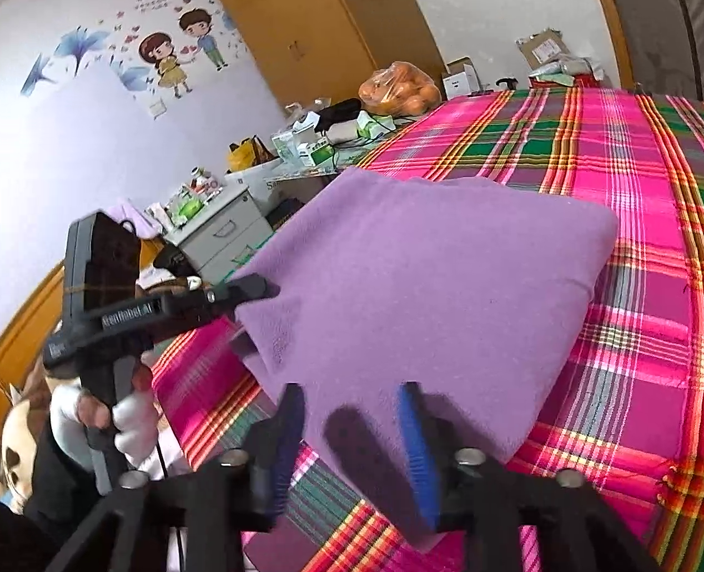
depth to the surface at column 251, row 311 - 21.1 centimetres
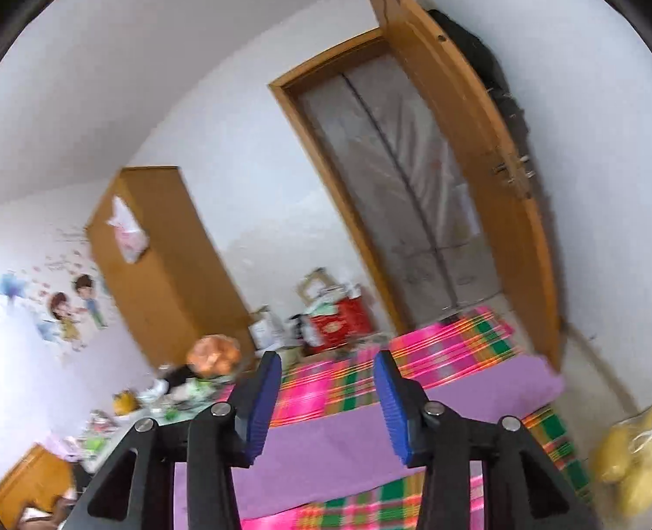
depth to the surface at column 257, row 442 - 7.3 centimetres
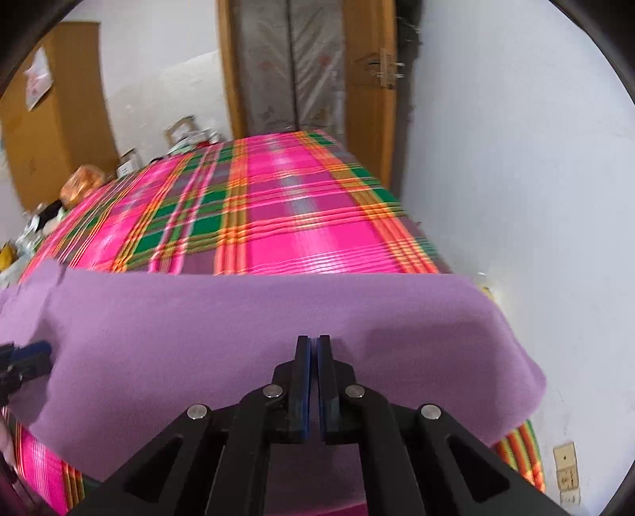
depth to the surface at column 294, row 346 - 12.6 centimetres
